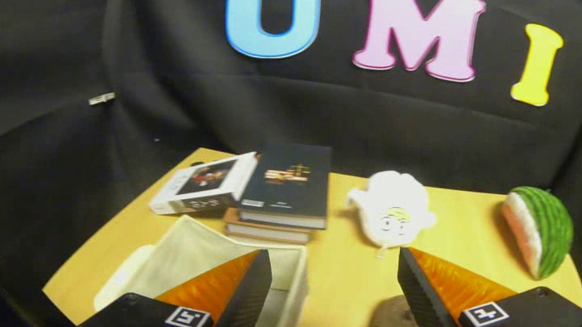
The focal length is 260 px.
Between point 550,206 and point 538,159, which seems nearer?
point 550,206

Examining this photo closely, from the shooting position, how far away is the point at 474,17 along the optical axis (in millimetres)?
490

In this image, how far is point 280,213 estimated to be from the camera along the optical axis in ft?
1.456

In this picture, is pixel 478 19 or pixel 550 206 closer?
pixel 550 206

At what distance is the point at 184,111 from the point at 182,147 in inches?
6.53

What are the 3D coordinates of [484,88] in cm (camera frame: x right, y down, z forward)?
(56.5, -25.0, 59.8)

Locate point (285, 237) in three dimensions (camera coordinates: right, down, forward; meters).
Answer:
(-0.013, 0.157, 0.476)

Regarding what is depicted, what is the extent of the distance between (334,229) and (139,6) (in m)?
1.046

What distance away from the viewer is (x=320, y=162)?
59.6 cm

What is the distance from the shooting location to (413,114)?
0.708 metres

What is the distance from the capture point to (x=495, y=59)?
1.760 ft

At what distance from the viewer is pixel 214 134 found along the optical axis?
0.905 metres

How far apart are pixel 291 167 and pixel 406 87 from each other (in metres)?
0.424

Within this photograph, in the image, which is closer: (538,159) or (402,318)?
(402,318)

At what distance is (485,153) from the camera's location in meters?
0.706

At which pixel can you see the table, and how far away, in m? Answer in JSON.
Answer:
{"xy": [338, 298], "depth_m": 0.395}

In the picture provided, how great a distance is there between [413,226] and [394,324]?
0.226 metres

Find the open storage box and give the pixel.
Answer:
(288,298)

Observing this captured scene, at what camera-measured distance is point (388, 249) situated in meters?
0.484
